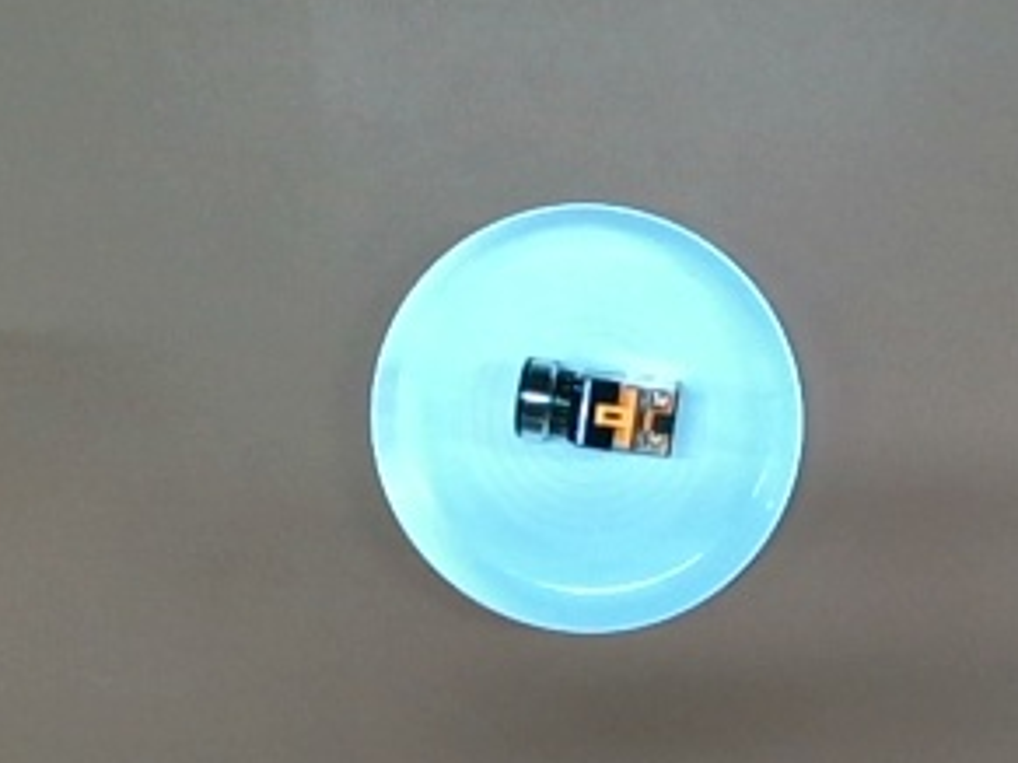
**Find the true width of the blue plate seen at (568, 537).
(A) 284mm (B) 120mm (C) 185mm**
(C)

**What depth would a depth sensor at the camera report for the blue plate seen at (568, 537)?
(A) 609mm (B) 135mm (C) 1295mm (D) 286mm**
(A)

